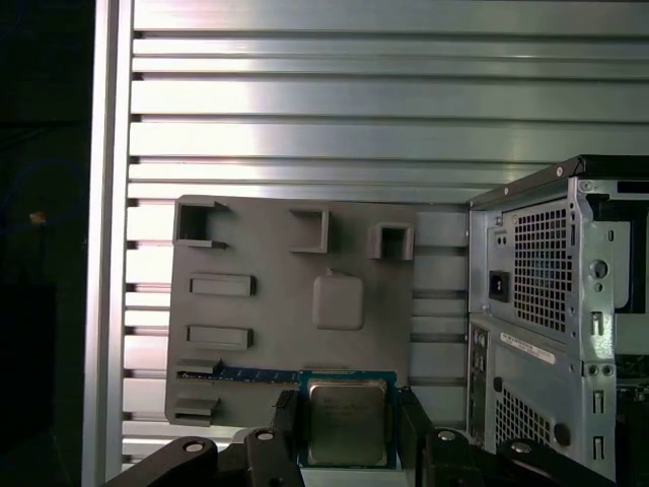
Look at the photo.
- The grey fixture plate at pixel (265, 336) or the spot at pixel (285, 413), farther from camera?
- The grey fixture plate at pixel (265, 336).
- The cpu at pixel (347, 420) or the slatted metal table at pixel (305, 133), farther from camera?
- The slatted metal table.
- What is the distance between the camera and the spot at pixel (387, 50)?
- 37.3 cm.
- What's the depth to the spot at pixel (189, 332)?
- 35.4 cm.
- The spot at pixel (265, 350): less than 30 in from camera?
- Yes.
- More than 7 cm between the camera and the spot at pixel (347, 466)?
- Yes.
